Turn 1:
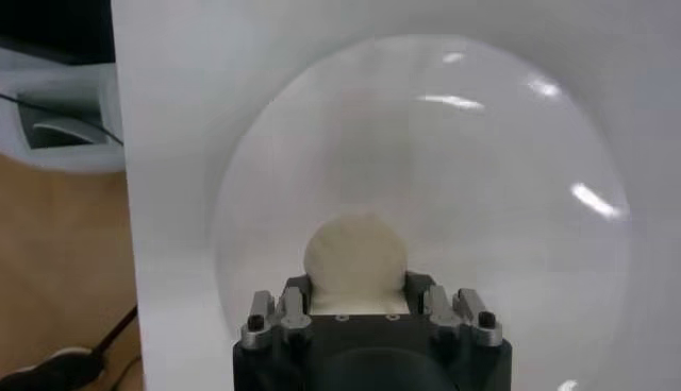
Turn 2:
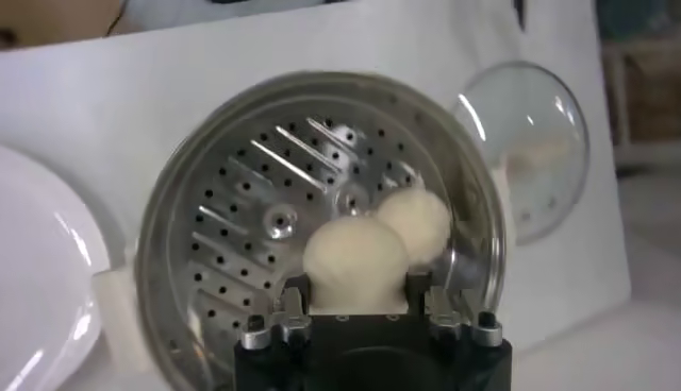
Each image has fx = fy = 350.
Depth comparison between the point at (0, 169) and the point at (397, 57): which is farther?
The point at (397, 57)

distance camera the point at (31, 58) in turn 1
About 0.69 meters

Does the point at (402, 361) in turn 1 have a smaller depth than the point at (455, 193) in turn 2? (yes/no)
Yes

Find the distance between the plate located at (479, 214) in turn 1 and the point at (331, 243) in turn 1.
About 0.13 meters

